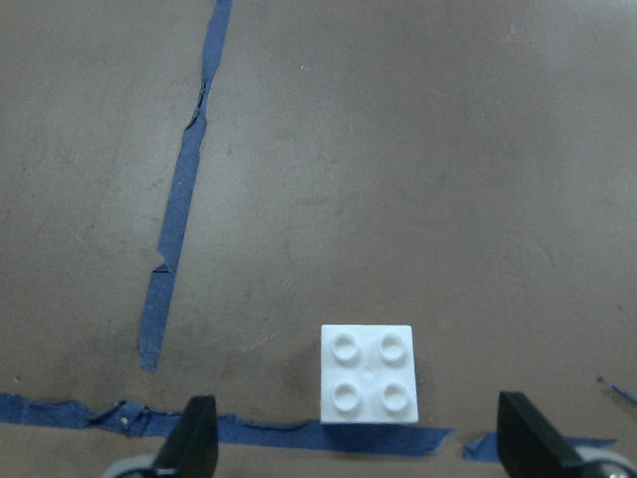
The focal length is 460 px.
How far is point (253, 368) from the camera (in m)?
0.173
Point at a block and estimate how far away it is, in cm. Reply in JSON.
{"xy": [368, 373], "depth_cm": 15.4}
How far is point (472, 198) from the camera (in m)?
0.202
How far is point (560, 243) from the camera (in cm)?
19.4
